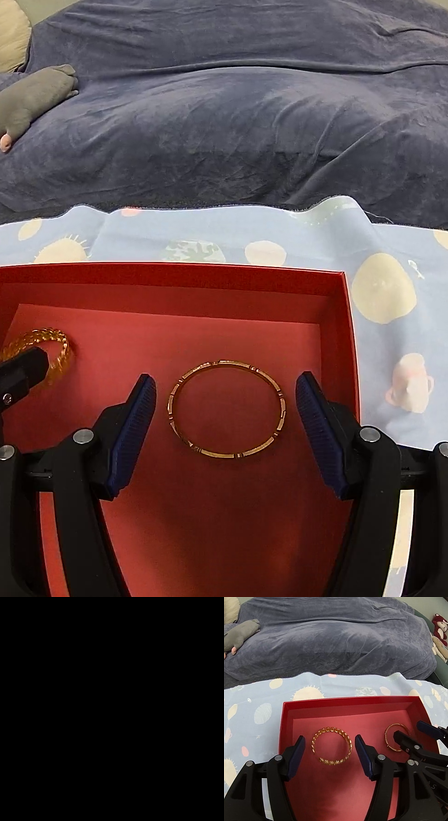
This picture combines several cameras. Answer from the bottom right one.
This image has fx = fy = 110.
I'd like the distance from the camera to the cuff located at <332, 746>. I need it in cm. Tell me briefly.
Close to 15.3 centimetres.
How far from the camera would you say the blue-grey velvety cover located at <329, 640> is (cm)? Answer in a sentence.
That's 51.4 centimetres.
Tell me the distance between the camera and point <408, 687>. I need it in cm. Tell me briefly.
21.9 centimetres or so.
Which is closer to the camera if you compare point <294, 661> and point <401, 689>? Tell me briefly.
point <401, 689>
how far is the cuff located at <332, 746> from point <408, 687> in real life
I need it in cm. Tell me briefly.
About 23.1 centimetres apart.
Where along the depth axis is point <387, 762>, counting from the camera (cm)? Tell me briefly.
About 6.4 centimetres from the camera.
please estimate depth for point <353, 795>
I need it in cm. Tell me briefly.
11.5 centimetres, roughly.
